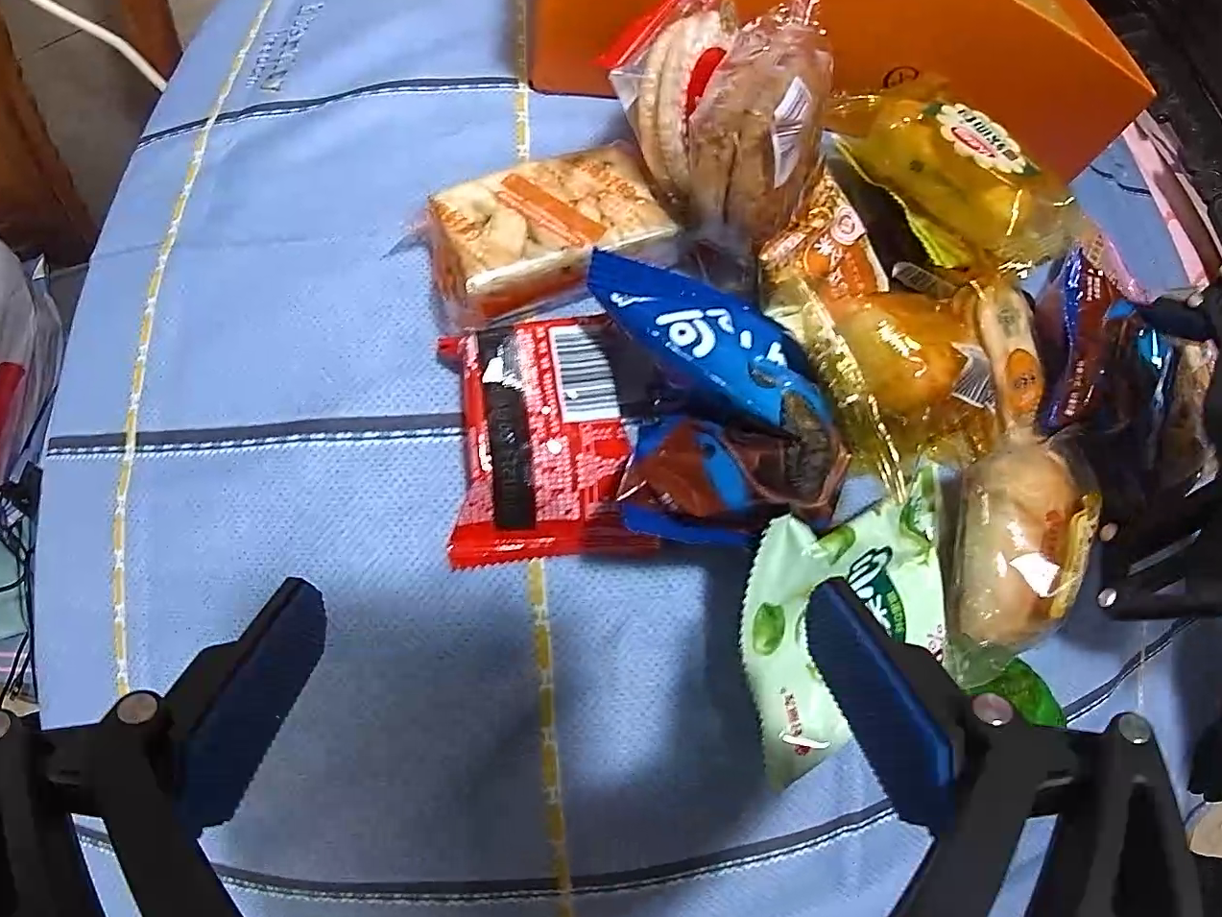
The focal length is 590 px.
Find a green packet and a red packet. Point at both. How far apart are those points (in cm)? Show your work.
Green packet: pixel (883, 552), depth: about 17.4 cm
Red packet: pixel (547, 444), depth: about 18.7 cm
Gap in the image plane: about 11.8 cm
Depth gap = 18.7 - 17.4 = 1.3 cm
Distance = sqrt(gap in the image plane^2 + depth gap^2) = sqrt(11.8^2 + 1.3^2) = 11.9 cm
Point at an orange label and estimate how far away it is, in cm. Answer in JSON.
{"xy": [525, 197], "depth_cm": 20.2}
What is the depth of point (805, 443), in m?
0.15
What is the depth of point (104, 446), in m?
0.20
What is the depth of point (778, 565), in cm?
16.3
